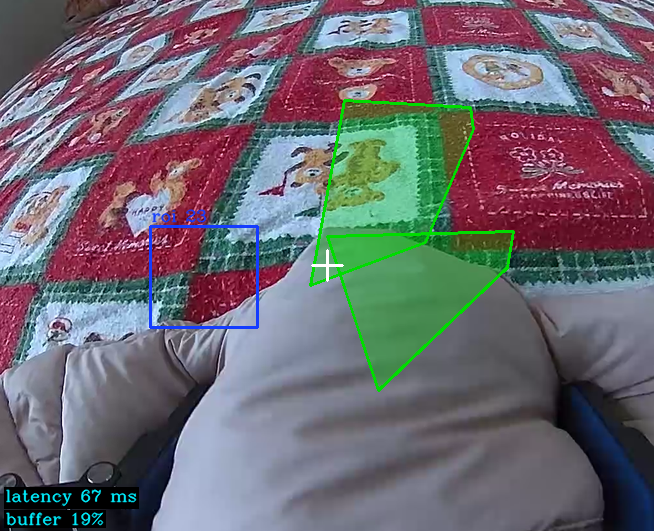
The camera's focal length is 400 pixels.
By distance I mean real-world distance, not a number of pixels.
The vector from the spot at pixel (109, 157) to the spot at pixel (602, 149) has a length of 27 cm.
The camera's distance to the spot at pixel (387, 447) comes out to 7 cm.
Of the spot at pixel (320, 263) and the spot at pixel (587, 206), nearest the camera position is the spot at pixel (320, 263).
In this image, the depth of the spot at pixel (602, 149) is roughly 15 cm.
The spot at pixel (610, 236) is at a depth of 12 cm.
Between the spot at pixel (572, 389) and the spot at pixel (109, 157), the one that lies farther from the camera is the spot at pixel (109, 157).
